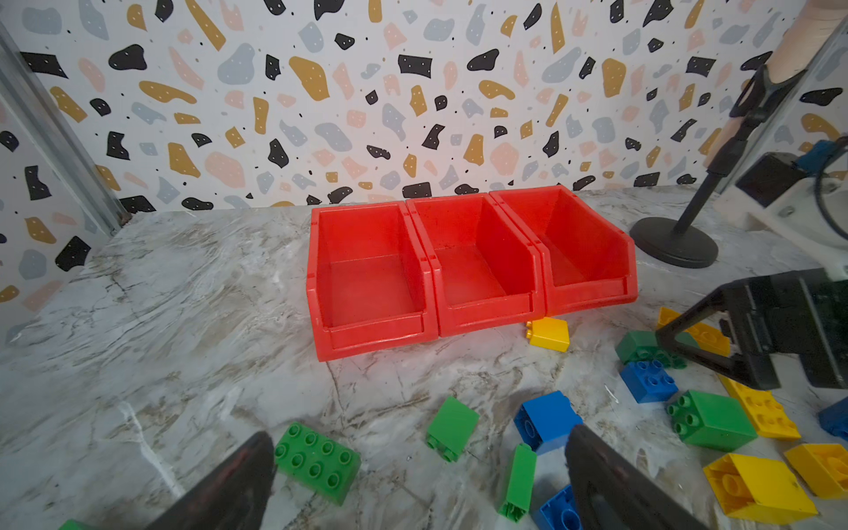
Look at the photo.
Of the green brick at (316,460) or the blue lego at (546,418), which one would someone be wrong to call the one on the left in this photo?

the blue lego

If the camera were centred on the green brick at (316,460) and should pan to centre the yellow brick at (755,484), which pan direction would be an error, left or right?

left

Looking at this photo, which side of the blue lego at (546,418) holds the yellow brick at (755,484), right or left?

right

